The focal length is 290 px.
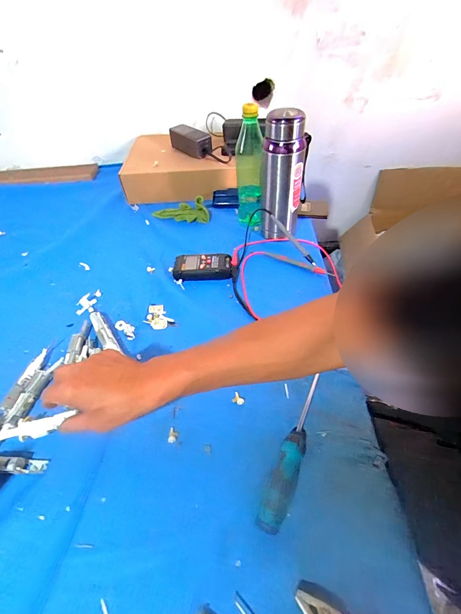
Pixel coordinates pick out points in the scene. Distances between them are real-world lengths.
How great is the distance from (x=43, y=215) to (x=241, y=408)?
71.5cm

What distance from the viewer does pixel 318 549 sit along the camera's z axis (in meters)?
0.305

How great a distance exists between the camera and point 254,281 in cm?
60.1

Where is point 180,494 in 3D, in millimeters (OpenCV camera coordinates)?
(-58, 220, 345)

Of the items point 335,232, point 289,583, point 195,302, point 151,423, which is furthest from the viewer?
point 335,232

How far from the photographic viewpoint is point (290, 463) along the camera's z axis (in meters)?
0.340

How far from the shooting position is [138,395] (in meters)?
0.327

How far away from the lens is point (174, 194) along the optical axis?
776 millimetres

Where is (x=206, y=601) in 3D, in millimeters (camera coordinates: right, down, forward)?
(-23, 285, 284)

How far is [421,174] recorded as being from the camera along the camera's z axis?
36.99 inches

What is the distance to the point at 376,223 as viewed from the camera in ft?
3.580

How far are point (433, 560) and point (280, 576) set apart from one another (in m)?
0.255

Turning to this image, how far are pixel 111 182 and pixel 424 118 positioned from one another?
972mm

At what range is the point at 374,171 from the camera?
38.75 inches

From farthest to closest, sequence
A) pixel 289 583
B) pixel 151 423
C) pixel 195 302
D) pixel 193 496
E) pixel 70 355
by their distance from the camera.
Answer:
pixel 195 302, pixel 70 355, pixel 151 423, pixel 193 496, pixel 289 583

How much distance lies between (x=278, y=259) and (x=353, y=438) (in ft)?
1.161

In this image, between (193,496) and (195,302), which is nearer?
(193,496)

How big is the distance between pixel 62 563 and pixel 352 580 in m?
0.300

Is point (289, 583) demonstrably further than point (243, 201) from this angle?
No

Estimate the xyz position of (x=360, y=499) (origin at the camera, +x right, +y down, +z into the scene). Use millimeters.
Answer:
(146, 216, 330)

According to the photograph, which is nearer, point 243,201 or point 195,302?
point 195,302

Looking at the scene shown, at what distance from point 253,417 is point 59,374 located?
25.2cm

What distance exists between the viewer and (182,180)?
2.436 feet
